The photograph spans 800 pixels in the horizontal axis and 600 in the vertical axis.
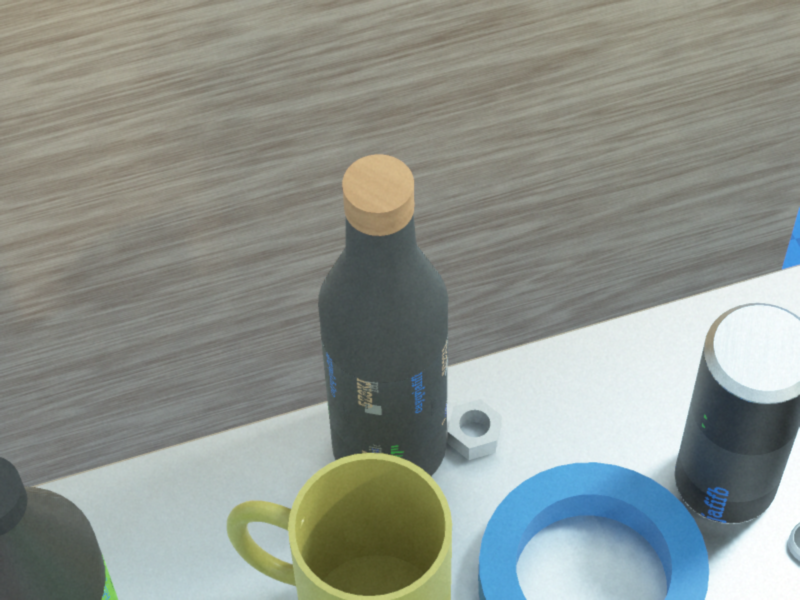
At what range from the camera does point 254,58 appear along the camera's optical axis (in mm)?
1111

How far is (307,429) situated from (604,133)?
0.394 m

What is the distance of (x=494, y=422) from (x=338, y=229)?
0.337 metres

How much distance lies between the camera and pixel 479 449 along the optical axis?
97.7 centimetres

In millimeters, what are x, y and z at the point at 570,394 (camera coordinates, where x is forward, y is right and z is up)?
(1004, 90, -50)

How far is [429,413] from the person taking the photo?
0.920 metres

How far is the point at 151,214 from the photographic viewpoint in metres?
1.204

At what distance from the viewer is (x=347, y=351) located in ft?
2.830

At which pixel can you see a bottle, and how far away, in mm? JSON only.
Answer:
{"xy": [384, 325], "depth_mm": 846}

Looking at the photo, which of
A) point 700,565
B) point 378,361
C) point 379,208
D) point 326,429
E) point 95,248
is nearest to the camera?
point 379,208

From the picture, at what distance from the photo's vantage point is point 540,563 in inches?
37.50

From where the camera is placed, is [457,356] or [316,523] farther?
[457,356]

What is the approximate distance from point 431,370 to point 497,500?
0.378 feet

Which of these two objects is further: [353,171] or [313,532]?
[313,532]

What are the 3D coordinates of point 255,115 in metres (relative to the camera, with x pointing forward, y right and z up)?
(1.155, -0.088, 0.112)

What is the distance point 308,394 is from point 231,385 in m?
0.073

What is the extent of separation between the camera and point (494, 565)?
92.6cm

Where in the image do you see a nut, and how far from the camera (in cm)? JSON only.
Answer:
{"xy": [479, 416], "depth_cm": 99.0}

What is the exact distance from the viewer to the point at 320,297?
87.1 centimetres
